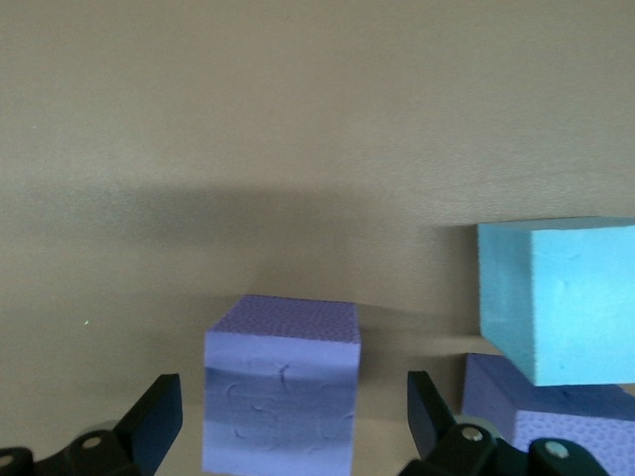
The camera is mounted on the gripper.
Q: In a 1x2 grid whose cells are indexed by decreasing x, which cell contains the purple block at column 589, row 416, column 1 or column 0?
A: column 0
Q: If the image is split into two equal columns numbered 0 and 1 from the right, which holds the purple block at column 589, row 416, column 1 or column 0?
A: column 0
